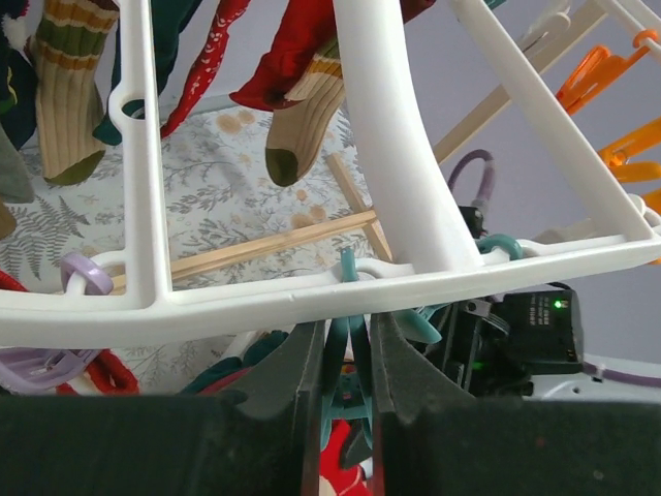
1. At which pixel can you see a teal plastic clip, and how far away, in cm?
(348, 397), 11.8cm
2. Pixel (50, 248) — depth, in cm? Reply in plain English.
Pixel (50, 248) sits about 51.2cm away.
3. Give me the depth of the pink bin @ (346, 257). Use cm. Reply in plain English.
I can't spot any pink bin.
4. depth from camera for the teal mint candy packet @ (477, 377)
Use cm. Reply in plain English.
This photo doesn't show any teal mint candy packet.
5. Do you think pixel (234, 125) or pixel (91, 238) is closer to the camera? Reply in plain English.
Pixel (91, 238) is closest.
